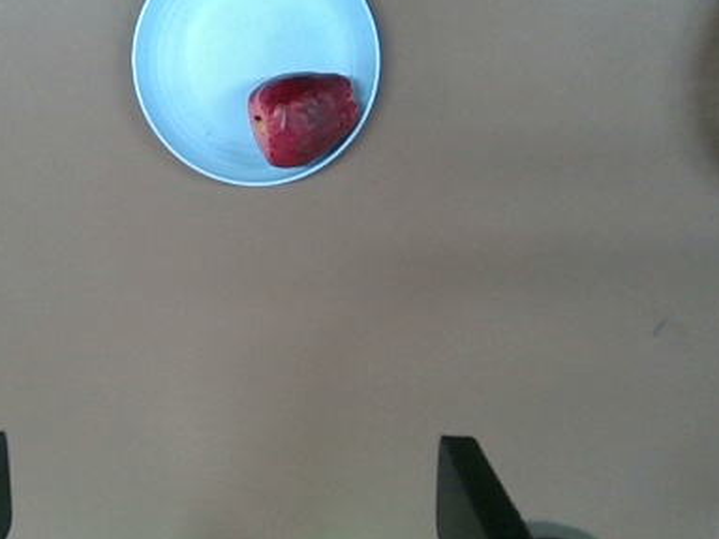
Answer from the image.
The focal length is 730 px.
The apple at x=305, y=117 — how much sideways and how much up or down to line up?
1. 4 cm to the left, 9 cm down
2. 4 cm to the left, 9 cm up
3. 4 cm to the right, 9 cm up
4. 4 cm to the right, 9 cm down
3

